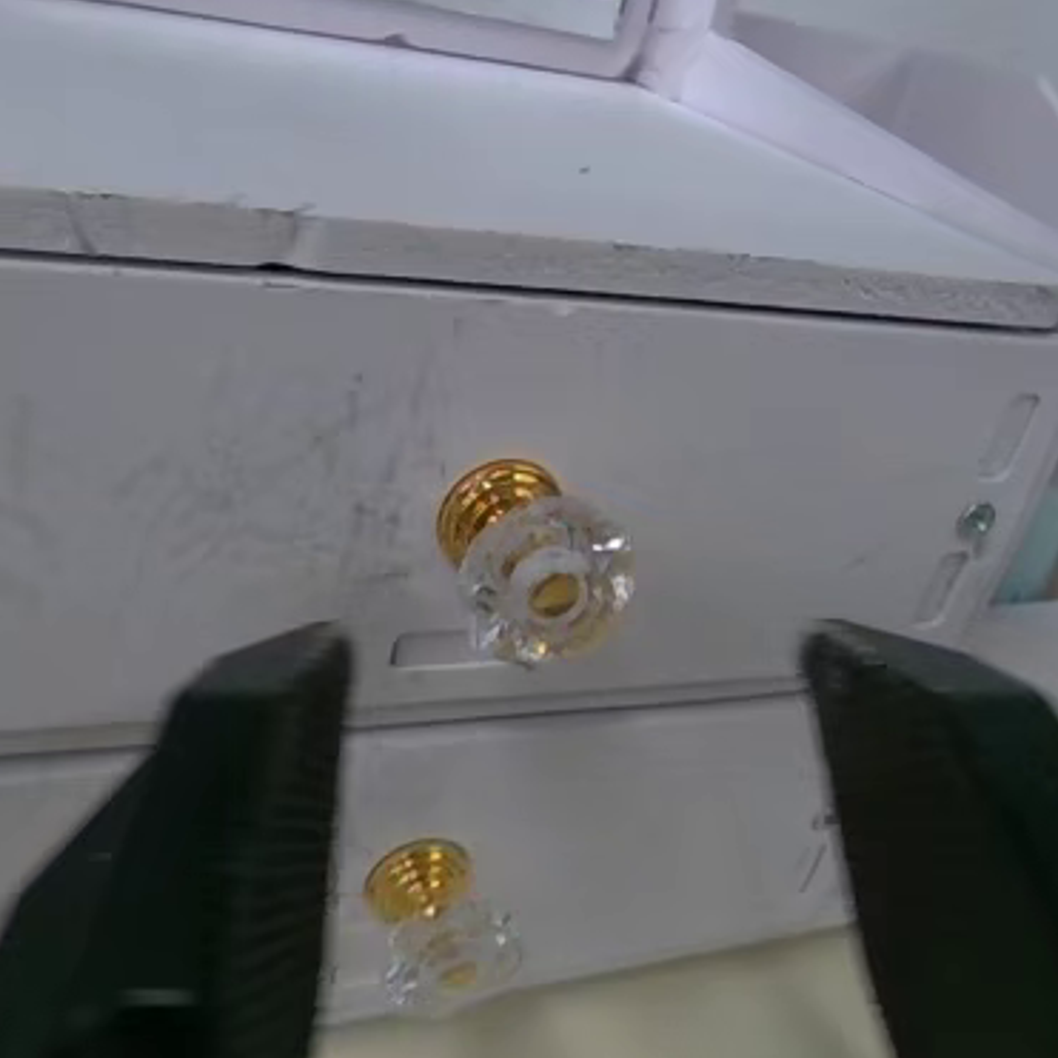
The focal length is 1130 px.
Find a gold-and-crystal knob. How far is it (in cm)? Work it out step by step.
Pixel: (543, 566)
Opposite edges: (506, 460), (573, 654)
Size in pixels = √((573 - 506)² + (654 - 460)²) = 205 px
True size ≈ 2.2 cm
Distance = focal length · true size / size in pixels = 1130 · 2.2 / 205 = 12.1 cm
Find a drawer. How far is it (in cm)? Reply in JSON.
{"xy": [67, 480], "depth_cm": 10.7}
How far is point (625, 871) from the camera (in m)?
0.167
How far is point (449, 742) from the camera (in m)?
0.139
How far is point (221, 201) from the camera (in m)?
0.099
